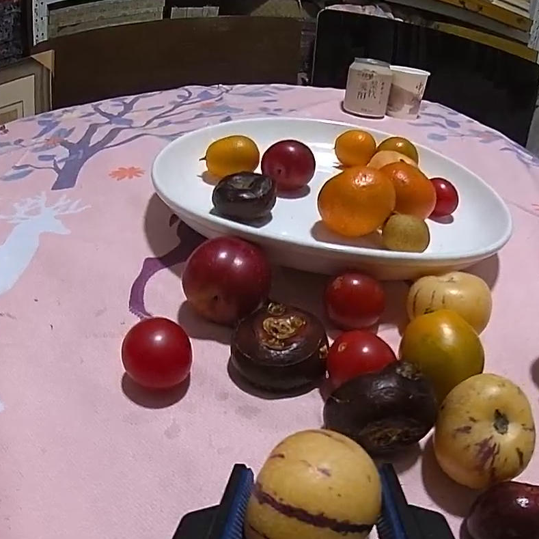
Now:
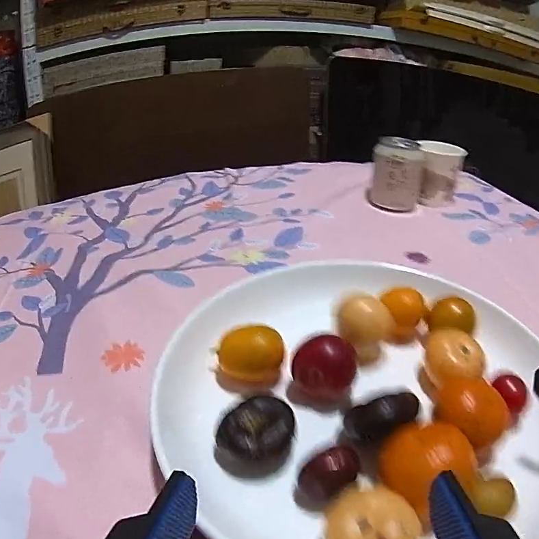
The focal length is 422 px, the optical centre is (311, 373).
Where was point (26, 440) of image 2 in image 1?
[39, 218]
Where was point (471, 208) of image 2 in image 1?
[434, 121]
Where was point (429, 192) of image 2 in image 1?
[396, 105]
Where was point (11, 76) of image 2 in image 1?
[18, 17]
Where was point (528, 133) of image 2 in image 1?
[509, 93]
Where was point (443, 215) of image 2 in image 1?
[408, 123]
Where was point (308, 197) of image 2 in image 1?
[289, 102]
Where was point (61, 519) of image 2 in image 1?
[62, 251]
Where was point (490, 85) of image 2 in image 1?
[474, 45]
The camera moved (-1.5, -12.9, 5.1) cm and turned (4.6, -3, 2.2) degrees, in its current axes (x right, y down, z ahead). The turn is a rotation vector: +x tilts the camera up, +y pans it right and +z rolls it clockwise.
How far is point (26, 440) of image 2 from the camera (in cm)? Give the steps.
Same point in image 1: (39, 218)
Lens distortion: too large to triangulate
Depth ≈ 21.6 cm
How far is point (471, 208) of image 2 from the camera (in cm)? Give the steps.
Same point in image 1: (434, 121)
Lens distortion: too large to triangulate
Depth ≈ 53.2 cm
